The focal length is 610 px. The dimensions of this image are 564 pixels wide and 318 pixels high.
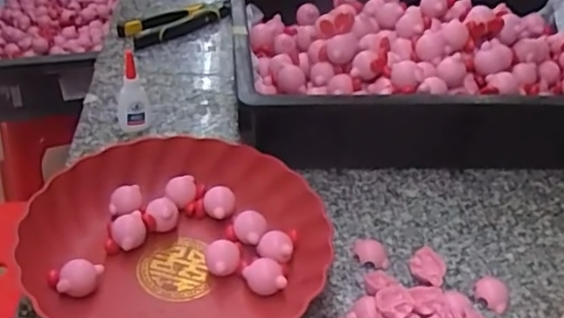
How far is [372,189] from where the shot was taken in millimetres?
604

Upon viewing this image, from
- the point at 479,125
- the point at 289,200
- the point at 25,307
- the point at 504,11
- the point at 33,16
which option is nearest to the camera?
the point at 25,307

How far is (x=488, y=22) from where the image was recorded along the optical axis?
2.140 ft

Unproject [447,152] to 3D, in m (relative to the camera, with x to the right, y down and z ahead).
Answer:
(0.164, -0.005, 0.626)

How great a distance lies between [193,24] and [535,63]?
1.370 ft

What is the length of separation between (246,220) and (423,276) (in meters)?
0.15

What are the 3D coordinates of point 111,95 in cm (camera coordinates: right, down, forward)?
(-19.2, -7.0, 68.4)

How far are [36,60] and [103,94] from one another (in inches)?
13.55

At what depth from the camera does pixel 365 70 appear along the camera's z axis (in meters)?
0.63

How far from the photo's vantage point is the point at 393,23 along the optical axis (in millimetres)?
693

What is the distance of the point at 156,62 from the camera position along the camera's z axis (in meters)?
0.75

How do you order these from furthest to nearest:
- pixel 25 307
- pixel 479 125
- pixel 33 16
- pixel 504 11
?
pixel 33 16, pixel 504 11, pixel 479 125, pixel 25 307

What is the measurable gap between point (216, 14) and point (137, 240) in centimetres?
43.0

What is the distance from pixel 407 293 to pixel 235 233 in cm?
14.9

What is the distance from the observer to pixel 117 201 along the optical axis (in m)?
0.53

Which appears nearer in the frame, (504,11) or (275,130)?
(275,130)

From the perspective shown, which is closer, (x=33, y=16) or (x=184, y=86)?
(x=184, y=86)

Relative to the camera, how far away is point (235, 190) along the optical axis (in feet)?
1.89

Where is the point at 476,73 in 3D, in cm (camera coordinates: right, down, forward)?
(19.3, -8.4, 63.4)

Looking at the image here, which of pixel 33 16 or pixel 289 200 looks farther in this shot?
pixel 33 16

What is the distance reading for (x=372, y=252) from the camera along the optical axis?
1.740 ft

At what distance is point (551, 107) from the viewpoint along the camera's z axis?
592 millimetres

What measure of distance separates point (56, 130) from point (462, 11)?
760mm
